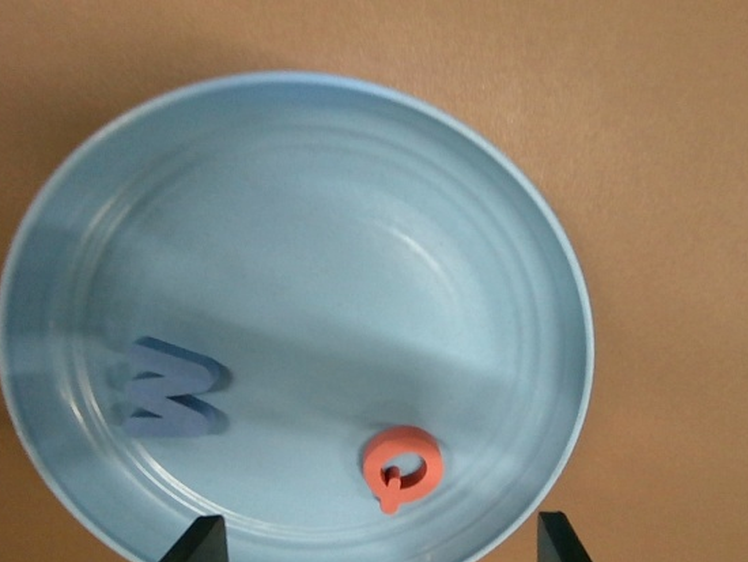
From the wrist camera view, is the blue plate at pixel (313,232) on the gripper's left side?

Yes.

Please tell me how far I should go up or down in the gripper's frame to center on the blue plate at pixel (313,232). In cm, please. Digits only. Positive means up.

9.0

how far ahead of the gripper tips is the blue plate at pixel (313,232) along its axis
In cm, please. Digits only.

2.8

